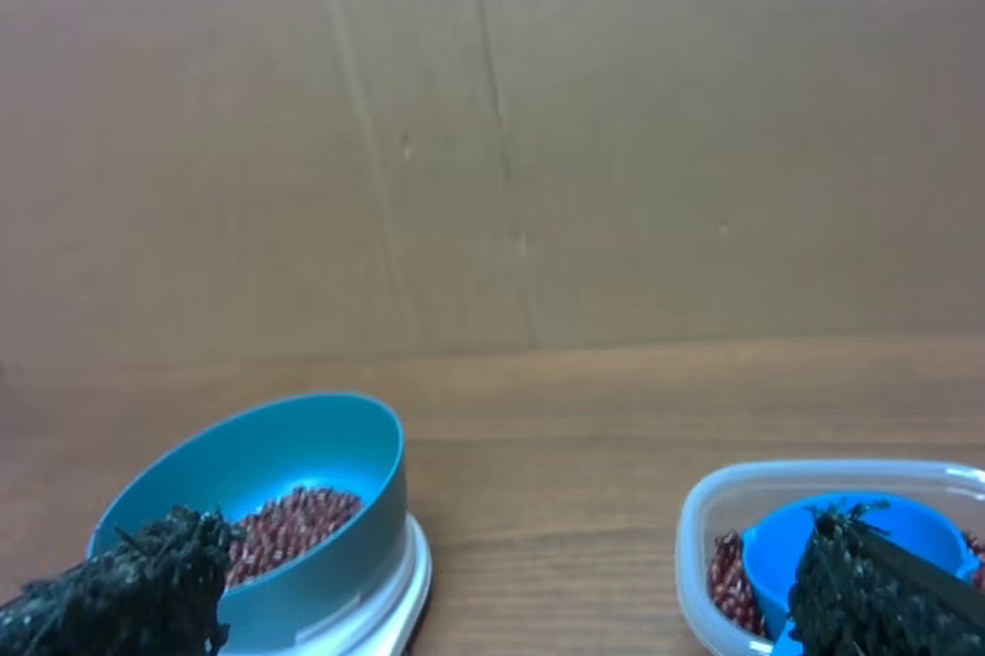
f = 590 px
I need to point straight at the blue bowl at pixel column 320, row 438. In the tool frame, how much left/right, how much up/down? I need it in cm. left: 13.8 centimetres, then down: 16.6 centimetres
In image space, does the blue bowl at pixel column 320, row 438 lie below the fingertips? no
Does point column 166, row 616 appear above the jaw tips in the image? no
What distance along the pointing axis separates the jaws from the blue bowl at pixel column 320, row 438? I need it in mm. 261 millimetres
